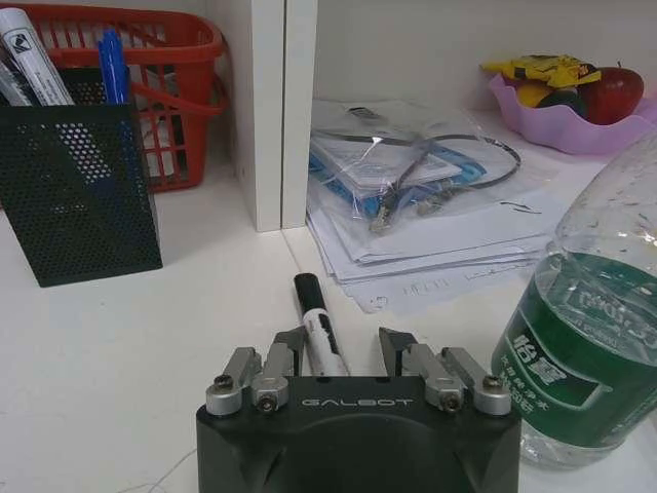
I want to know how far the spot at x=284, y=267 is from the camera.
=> ~27.9 cm
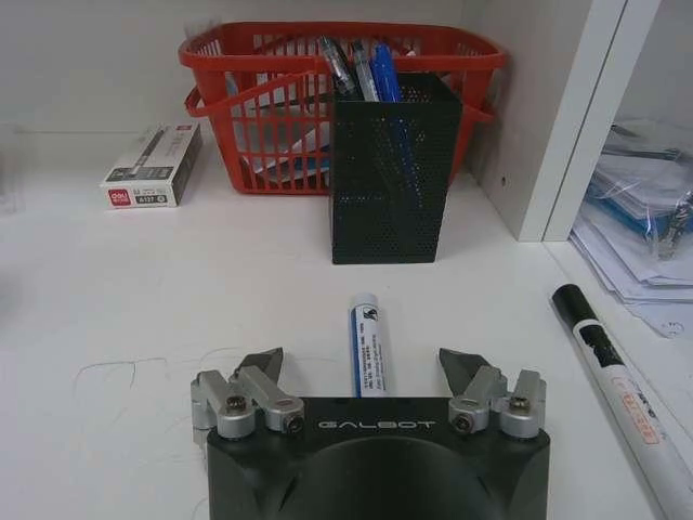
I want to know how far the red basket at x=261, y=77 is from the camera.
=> ~29.8 cm
